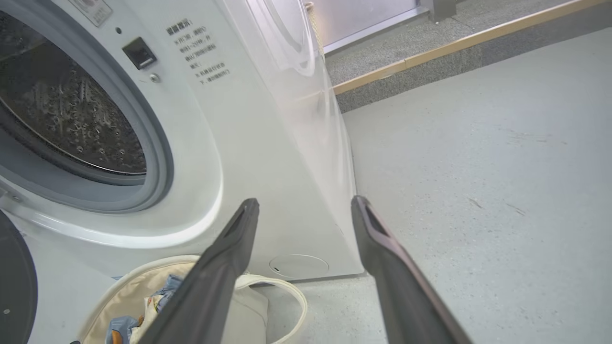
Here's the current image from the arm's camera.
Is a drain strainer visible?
no
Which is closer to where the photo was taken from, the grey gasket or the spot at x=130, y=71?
the spot at x=130, y=71
